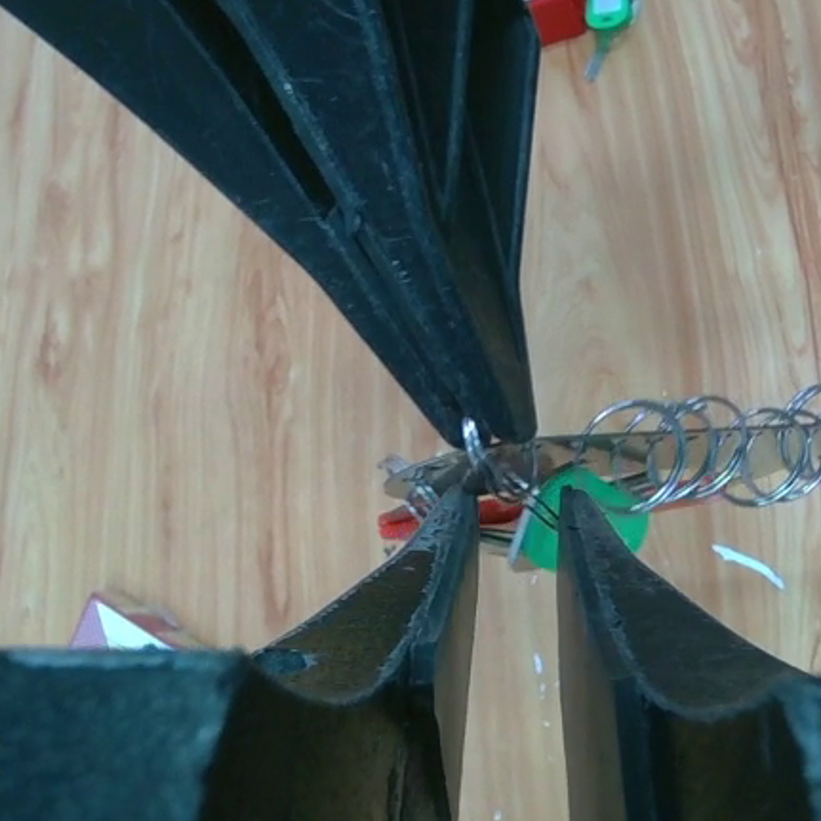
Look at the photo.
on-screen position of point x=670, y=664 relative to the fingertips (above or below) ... Below.
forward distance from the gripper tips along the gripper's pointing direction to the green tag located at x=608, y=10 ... 0.353 metres.
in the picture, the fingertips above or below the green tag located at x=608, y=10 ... Below.
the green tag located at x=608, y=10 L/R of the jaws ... Right.
